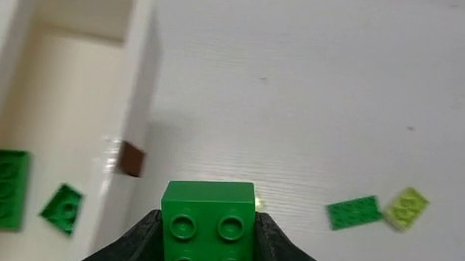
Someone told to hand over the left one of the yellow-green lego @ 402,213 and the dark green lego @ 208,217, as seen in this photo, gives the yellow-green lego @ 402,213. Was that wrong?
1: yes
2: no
1: yes

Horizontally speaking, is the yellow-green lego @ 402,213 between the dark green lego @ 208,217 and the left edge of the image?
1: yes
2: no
2: no

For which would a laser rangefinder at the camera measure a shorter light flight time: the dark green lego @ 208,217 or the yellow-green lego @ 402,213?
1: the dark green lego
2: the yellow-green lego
1: the dark green lego

